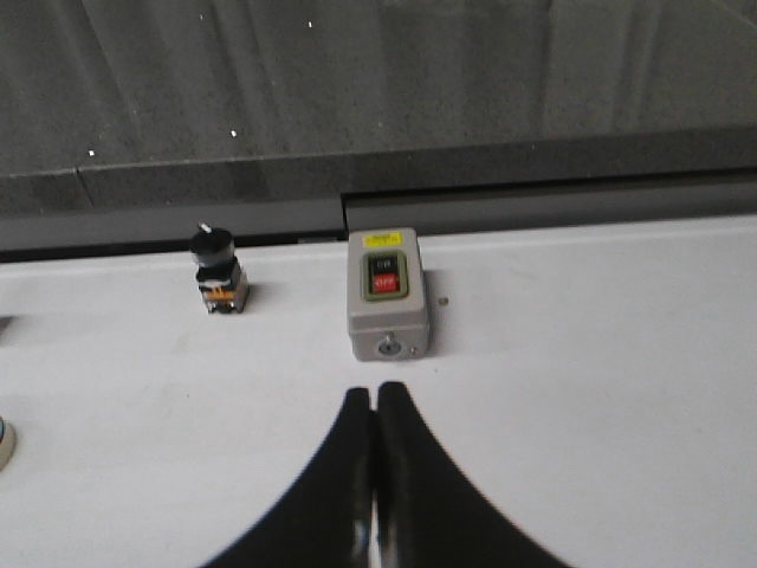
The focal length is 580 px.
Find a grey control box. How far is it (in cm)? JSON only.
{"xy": [387, 307], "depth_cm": 40.9}
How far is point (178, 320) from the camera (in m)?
0.490
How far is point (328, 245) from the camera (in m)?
0.554
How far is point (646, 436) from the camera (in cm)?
36.9
